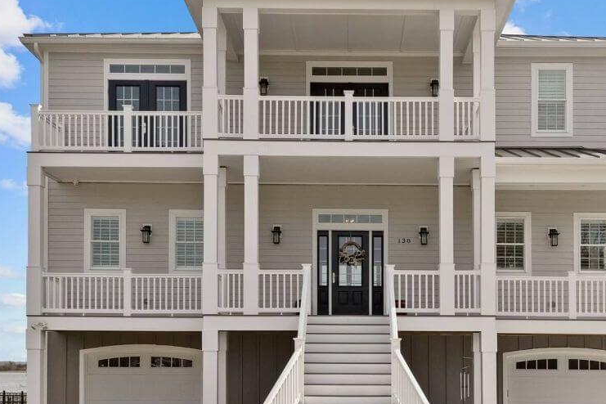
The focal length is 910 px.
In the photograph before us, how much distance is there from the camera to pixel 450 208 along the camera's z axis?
16.9 metres

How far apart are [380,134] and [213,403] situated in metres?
6.48

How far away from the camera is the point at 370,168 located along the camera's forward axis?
718 inches

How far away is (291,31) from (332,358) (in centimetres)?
686

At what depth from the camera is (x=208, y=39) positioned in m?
17.2

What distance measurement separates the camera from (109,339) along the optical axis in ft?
64.7

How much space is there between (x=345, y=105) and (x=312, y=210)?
307 centimetres

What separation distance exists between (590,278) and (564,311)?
5.48 feet

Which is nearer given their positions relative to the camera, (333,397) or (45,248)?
(333,397)

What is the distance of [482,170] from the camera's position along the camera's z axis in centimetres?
1698

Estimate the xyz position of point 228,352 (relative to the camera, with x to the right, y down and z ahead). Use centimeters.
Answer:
(-157, 317, 1926)

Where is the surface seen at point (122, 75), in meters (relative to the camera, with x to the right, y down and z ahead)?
(-3.94, -2.76, 20.24)

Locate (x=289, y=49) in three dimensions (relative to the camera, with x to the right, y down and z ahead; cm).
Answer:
(-28, -332, 1999)

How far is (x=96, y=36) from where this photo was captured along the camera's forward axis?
20100 millimetres

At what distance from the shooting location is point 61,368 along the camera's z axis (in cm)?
1955

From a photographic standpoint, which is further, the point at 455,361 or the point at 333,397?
the point at 455,361

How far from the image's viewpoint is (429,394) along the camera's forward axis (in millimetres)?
19163

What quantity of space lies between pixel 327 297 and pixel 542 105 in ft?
21.1

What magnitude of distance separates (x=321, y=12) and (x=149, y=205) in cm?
590

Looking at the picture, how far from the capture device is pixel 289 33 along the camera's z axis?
62.2 feet

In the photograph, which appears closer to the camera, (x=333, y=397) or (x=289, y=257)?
(x=333, y=397)
